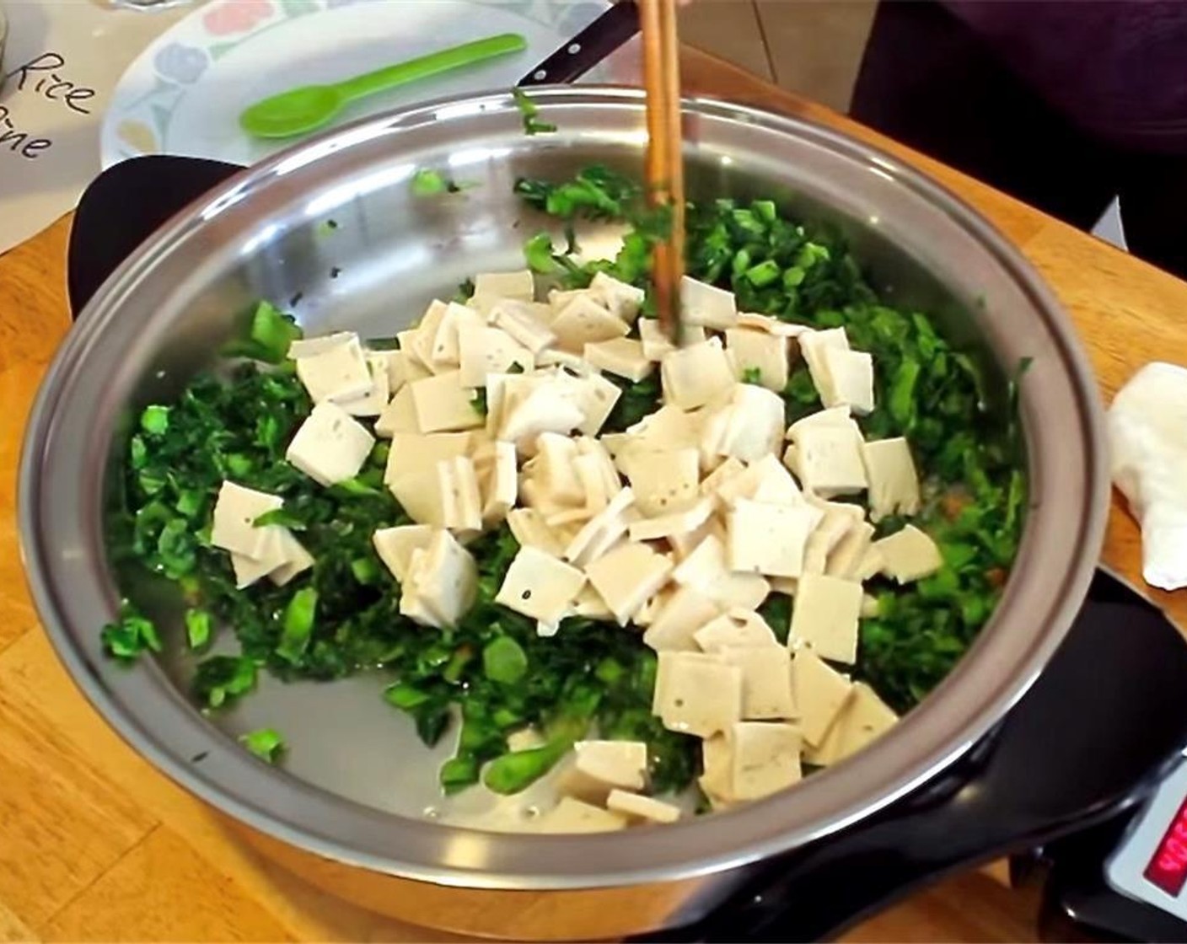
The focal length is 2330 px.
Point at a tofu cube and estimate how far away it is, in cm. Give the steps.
Location: (439, 582)
Endpoints: (428, 624), (451, 534)
Size in pixels = √((451 - 428)² + (624 - 534)²) = 93 px
Physical size ≈ 3.0 cm
Distance from the camera = focal length · physical size / size in pixels = 2330 · 3.0 / 93 = 75.2 cm
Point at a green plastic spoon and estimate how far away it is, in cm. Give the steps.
Location: (338, 95)
Endpoints: (241, 126), (521, 35)
Size in pixels = √((521 - 241)² + (126 - 35)²) = 294 px
Physical size ≈ 12.1 cm
Distance from the camera = focal length · physical size / size in pixels = 2330 · 12.1 / 294 = 95.9 cm
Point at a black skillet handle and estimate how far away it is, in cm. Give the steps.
Location: (131, 214)
Endpoints: (67, 270), (200, 158)
Size in pixels = √((200 - 67)² + (270 - 158)²) = 174 px
Physical size ≈ 6.3 cm
Distance from the camera = focal length · physical size / size in pixels = 2330 · 6.3 / 174 = 84.4 cm
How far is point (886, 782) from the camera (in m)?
0.65
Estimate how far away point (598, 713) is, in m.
0.74
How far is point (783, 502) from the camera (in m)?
0.76
